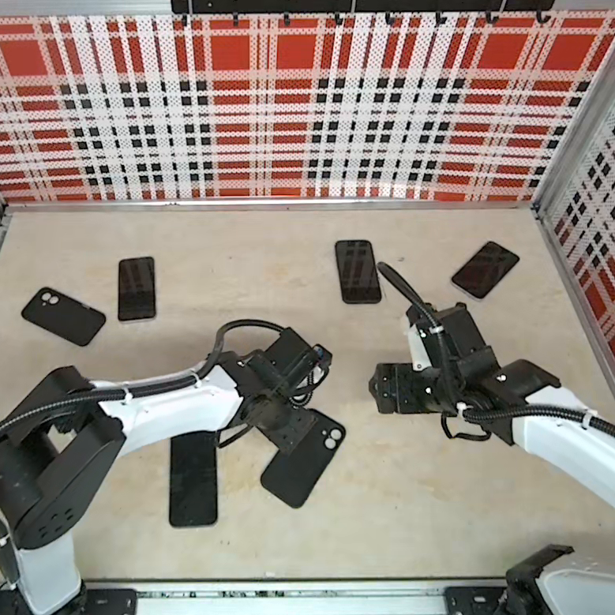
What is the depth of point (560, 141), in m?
1.154
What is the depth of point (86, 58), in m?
1.012
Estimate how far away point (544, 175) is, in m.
1.213
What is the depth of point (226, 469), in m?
0.877
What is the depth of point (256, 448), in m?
0.903
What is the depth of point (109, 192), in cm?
127.0
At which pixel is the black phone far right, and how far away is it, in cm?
(493, 264), 116.0 cm
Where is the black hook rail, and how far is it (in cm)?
(183, 5), 89.1 cm
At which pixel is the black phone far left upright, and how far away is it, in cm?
(137, 294), 107.8 cm
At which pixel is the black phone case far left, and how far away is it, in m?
(54, 310), 1.067 m
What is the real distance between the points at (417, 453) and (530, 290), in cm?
40.5
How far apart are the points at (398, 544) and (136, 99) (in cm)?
86.6
